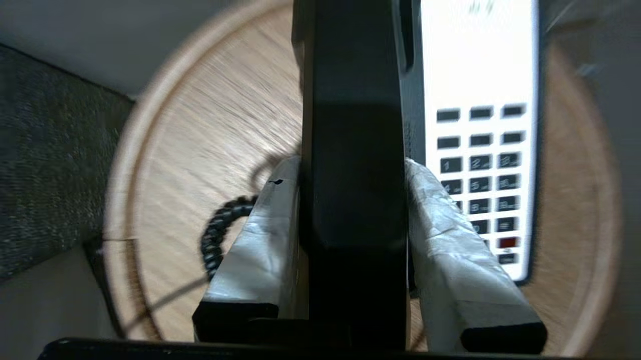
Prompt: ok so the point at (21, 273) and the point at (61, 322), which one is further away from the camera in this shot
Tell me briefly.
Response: Farther: the point at (61, 322)

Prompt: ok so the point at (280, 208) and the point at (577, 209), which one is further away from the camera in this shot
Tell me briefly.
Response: Farther: the point at (577, 209)

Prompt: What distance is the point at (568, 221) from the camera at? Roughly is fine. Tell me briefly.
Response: Estimated at 27 centimeters.

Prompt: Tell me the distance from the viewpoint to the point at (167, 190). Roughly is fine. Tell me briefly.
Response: Estimated at 24 centimeters.

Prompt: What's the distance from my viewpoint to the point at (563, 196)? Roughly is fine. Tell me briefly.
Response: The camera is 27 centimeters from the point at (563, 196).

